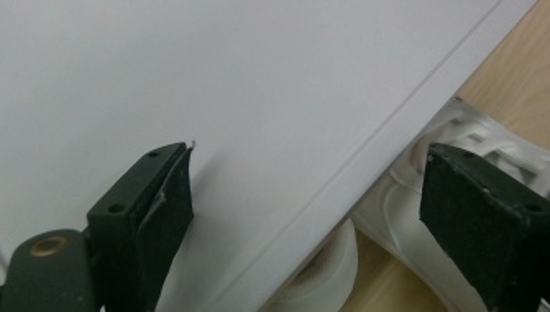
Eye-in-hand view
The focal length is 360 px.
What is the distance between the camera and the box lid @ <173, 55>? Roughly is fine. 131 mm.
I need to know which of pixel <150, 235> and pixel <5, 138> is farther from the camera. pixel <5, 138>
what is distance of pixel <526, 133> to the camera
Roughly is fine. The camera is 297 mm from pixel <526, 133>.
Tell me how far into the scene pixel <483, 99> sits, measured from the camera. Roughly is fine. Close to 309 mm.
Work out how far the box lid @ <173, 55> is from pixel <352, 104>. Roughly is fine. Estimated: 68 mm.
